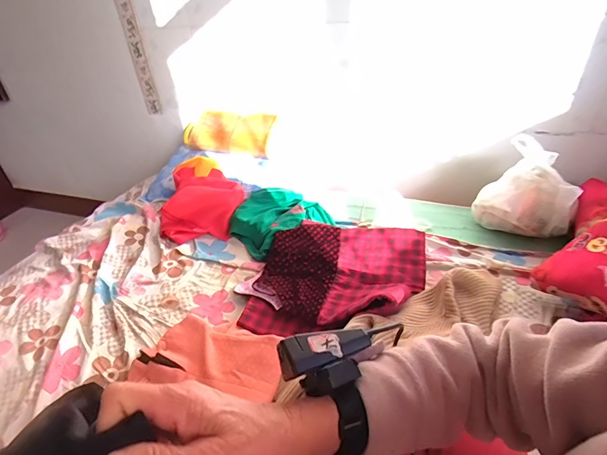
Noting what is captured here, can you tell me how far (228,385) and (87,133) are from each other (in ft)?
4.66

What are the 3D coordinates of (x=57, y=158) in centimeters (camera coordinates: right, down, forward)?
(-115.4, -32.4, 177.4)

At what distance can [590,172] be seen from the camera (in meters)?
1.17

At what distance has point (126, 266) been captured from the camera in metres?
1.01

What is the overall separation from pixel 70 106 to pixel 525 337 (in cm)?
179.9

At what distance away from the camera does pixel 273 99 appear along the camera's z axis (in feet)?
4.68

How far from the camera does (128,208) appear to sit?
1.21 meters

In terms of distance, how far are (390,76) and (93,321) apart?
99.2cm

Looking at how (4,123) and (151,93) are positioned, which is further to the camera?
(4,123)

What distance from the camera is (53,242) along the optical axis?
109.2cm

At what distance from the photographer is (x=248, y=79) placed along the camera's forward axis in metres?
1.35

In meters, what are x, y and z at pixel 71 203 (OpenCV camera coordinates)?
(-1.264, -0.130, 2.057)

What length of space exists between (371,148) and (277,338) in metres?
0.94

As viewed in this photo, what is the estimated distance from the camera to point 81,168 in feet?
5.81

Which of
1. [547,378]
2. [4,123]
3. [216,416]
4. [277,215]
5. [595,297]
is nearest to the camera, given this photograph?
[216,416]

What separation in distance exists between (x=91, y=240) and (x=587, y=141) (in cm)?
149.2

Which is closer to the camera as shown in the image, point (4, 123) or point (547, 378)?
point (547, 378)

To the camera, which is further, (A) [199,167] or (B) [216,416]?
(A) [199,167]

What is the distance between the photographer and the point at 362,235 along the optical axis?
3.257ft

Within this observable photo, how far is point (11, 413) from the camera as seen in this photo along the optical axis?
686 mm

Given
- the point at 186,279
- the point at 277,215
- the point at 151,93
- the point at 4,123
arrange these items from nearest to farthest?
the point at 186,279, the point at 277,215, the point at 151,93, the point at 4,123

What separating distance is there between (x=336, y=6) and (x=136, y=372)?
3.354ft

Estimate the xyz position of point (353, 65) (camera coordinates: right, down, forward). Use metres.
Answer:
(0.156, -0.511, 1.187)
